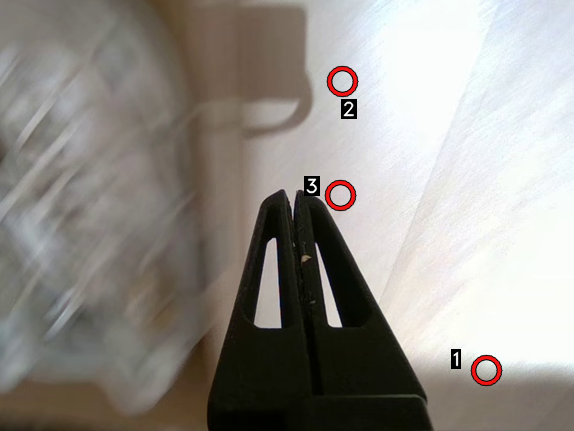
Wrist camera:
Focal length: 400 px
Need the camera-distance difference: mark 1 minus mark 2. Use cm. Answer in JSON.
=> {"answer_cm": 13.4}
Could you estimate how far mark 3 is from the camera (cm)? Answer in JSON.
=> {"answer_cm": 30.1}
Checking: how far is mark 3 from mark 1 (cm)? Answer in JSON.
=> {"answer_cm": 24.0}
